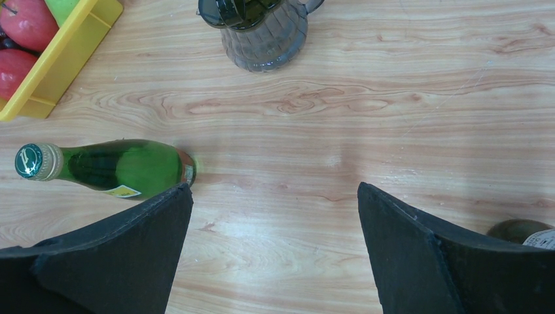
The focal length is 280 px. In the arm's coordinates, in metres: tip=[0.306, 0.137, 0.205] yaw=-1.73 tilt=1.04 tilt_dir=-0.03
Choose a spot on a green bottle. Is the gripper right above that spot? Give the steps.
Green bottle: at (127, 168)
Going straight down, the gripper lands at: (308, 193)
Gap right in the image ≈ -0.154 m
Gap up in the image ≈ 0.023 m
Image right, in the arm's axes = (cos(yaw), sin(yaw)) = (cos(-1.73), sin(-1.73)) = (-0.159, -0.987)
Image up, in the arm's axes = (-sin(yaw), cos(yaw)) = (0.987, -0.159)
Move = gap right × image right + gap up × image up = -0.154 × (-0.159, -0.987) + 0.023 × (0.987, -0.159) = (0.047, 0.148) m
Goal = tip + move = (0.306, 0.137) + (0.047, 0.148) = (0.353, 0.285) m
Length of the move = √(0.047² + 0.148²) = 0.155 m
Lined up (within 0.02 m)? 0.155 ≥ 0.02, so no
